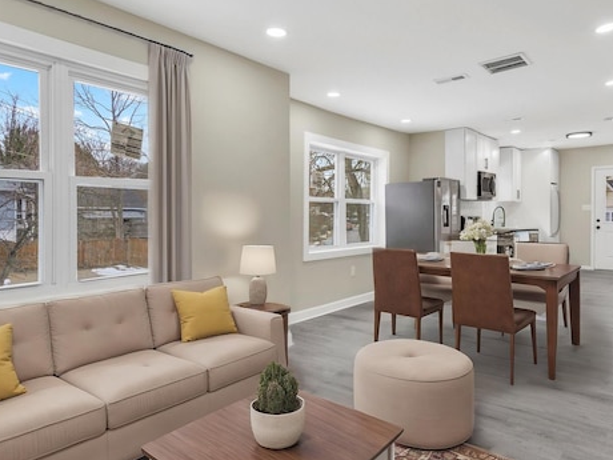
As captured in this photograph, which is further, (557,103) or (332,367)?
(557,103)

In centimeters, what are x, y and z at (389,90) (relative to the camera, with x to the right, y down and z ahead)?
(91, -153, 472)

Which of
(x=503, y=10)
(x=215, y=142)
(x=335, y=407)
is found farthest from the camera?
(x=215, y=142)

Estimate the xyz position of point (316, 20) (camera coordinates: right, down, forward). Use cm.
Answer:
(7, -150, 310)

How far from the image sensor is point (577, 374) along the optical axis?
336cm

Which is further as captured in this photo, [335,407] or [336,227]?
[336,227]

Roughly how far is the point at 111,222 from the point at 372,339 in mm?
2619

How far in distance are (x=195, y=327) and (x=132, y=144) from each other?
140 cm

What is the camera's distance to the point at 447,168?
22.6ft

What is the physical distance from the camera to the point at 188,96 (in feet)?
11.0

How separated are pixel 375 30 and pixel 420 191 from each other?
3.39 m

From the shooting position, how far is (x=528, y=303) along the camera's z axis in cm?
373

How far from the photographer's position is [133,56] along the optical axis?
3.13m

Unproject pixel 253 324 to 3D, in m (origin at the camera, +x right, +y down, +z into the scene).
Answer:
(-0.36, 0.66, 3.12)

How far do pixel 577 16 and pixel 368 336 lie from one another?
324cm

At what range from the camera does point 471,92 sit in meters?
4.76

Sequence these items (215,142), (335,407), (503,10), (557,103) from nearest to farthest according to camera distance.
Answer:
(335,407)
(503,10)
(215,142)
(557,103)

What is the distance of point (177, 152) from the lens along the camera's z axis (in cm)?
328

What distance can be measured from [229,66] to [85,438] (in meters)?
2.89

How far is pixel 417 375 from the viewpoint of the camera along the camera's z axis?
2.34 meters

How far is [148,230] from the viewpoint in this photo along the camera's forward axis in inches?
127

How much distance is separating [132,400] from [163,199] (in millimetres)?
1442

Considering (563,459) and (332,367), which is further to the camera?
(332,367)
